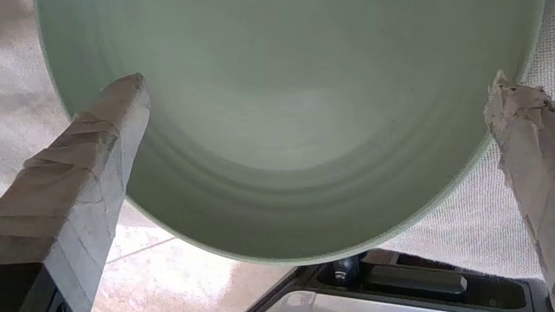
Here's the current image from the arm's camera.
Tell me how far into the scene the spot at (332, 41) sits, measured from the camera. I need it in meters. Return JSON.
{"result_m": 0.165}
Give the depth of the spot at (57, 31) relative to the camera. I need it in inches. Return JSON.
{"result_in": 7.7}
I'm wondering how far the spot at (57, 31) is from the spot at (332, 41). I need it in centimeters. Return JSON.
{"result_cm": 11.8}
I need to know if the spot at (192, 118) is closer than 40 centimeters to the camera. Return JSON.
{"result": true}
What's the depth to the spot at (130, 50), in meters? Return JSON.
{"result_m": 0.199}
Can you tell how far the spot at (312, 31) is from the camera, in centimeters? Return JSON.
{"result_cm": 16.7}
